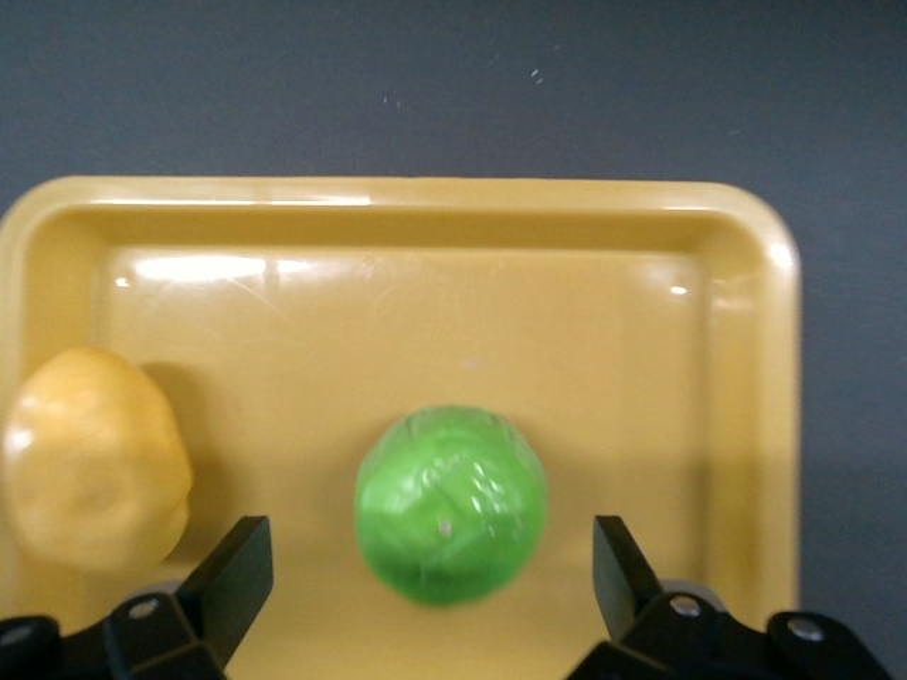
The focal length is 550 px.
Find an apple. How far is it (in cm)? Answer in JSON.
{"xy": [451, 503], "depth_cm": 18.6}
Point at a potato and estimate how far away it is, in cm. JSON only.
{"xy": [94, 461], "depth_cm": 19.0}
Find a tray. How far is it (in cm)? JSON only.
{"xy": [425, 284], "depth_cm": 25.3}
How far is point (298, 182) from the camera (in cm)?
22.6
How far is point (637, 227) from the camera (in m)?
0.237
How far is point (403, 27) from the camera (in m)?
0.257
